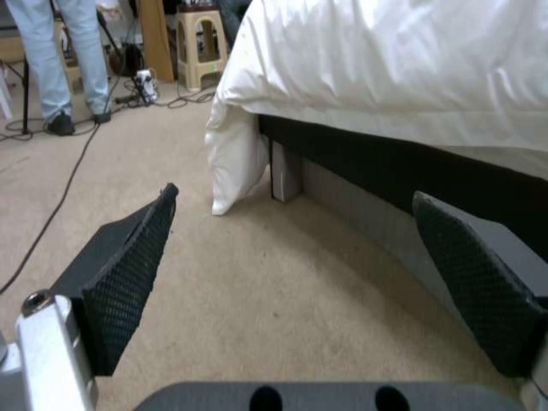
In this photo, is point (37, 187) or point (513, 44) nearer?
point (513, 44)

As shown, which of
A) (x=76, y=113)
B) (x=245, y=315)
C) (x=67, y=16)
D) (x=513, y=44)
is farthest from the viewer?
(x=76, y=113)

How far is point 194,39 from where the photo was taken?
77.38 inches

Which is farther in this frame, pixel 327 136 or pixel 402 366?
pixel 327 136

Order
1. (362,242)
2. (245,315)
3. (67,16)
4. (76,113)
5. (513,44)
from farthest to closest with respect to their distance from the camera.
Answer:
(76,113) > (67,16) > (362,242) > (245,315) > (513,44)

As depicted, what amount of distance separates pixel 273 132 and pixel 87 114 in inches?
61.12

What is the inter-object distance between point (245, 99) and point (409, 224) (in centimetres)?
47.6

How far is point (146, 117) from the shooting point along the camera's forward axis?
1.719 m

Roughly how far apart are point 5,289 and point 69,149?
83.0 centimetres

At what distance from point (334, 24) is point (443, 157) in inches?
10.48

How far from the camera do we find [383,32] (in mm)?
447

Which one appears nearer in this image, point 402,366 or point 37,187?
point 402,366

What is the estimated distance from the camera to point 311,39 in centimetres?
56.9

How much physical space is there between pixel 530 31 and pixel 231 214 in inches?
30.53

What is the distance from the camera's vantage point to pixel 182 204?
997 mm

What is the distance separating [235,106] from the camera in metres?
0.788

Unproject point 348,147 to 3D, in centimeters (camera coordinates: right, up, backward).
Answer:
(16.2, 10.1, -63.6)

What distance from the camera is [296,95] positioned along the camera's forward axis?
2.096 feet

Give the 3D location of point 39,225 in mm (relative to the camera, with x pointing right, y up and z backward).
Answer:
(-815, -47, -940)

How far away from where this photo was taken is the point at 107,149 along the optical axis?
4.536ft

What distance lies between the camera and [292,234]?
0.835 m

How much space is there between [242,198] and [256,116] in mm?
236

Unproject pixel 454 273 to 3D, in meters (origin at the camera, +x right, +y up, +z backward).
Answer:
(0.062, -0.018, -0.097)
